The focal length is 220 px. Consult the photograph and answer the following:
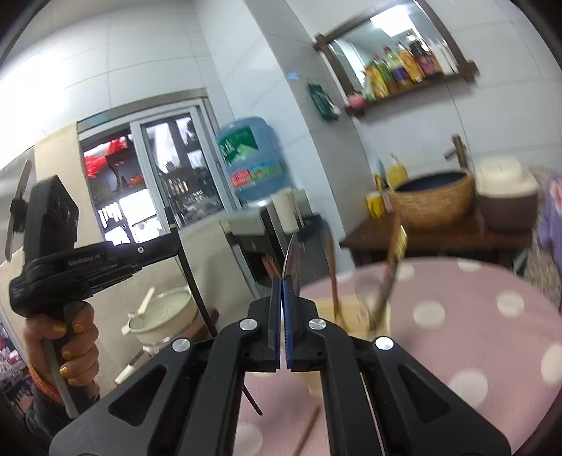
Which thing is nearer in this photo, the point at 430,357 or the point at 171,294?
the point at 430,357

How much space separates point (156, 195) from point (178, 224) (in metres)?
0.197

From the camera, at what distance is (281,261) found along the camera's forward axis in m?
0.934

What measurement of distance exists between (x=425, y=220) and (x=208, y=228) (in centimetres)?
99.1

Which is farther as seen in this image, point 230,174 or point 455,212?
point 230,174

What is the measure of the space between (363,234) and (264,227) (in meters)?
0.419

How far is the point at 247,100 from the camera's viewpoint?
3.423ft

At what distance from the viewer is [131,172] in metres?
0.968

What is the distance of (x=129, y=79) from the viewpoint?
784mm

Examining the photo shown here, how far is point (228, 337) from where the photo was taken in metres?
0.070

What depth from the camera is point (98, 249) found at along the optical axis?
0.369 feet

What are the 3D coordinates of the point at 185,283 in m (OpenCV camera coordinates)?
(-0.476, 0.284, 0.985)

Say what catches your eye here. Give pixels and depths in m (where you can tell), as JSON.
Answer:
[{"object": "white pot", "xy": [163, 316]}, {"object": "metal spoon", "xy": [293, 262]}, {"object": "cream utensil holder", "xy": [351, 316], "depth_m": 0.260}, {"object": "loose brown chopstick", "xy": [307, 434]}, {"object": "pink dotted table", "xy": [474, 316]}]

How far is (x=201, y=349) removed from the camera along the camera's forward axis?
0.066 m

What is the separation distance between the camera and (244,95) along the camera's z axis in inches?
40.93

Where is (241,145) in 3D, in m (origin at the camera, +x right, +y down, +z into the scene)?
(-0.170, -0.359, 0.893)

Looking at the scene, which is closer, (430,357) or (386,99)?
(430,357)

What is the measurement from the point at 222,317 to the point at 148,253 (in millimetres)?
1056
